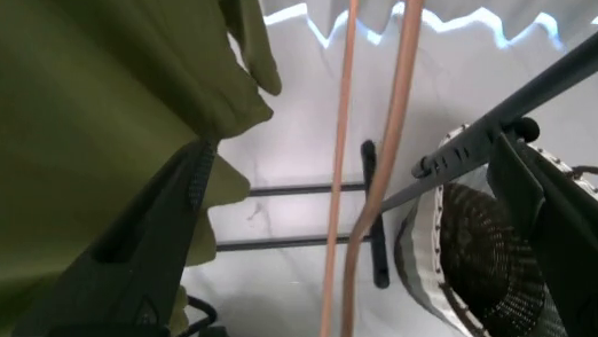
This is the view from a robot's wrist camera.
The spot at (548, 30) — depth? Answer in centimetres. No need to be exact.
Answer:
About 116 cm.
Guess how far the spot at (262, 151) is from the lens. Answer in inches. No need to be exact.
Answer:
Roughly 43 in from the viewpoint.
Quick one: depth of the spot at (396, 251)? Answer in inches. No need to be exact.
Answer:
I'd estimate 38 in.
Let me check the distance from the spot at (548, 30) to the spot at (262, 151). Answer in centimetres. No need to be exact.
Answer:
Roughly 103 cm in a straight line.
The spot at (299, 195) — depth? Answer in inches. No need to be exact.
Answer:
41 in.
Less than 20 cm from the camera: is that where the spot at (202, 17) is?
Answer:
no
